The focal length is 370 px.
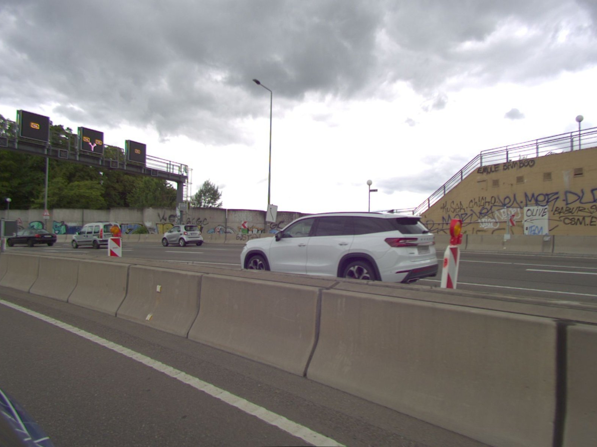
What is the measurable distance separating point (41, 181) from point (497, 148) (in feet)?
181

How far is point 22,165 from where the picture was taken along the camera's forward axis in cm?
5716

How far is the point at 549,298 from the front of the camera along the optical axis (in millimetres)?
6717

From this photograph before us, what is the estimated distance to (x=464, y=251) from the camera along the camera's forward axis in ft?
18.9

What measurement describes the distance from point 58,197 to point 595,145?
53520mm

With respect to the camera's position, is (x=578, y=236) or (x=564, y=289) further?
(x=578, y=236)

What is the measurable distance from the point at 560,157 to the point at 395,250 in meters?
15.3

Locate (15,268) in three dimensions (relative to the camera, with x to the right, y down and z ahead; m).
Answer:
(-7.10, 1.10, 9.51)

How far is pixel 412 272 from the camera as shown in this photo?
6.10 m

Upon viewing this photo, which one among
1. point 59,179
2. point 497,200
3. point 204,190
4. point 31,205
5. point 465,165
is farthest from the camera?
point 204,190

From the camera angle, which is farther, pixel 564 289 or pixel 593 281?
pixel 593 281

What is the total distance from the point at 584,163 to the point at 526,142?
301cm

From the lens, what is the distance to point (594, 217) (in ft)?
51.5

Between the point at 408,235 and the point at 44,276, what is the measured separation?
7.89 m

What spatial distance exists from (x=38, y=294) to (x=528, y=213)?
784 inches

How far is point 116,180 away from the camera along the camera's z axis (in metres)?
64.8

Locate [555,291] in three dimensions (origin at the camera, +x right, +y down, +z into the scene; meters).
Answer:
(5.09, 1.32, 7.28)

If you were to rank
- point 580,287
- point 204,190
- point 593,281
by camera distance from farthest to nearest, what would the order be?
1. point 204,190
2. point 593,281
3. point 580,287

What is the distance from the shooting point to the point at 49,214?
40.8m

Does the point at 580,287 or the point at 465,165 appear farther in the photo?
the point at 465,165

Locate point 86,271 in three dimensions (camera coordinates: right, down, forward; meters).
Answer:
(-4.03, 0.88, 7.17)

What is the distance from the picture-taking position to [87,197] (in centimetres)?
4602

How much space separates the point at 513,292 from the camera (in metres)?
7.31
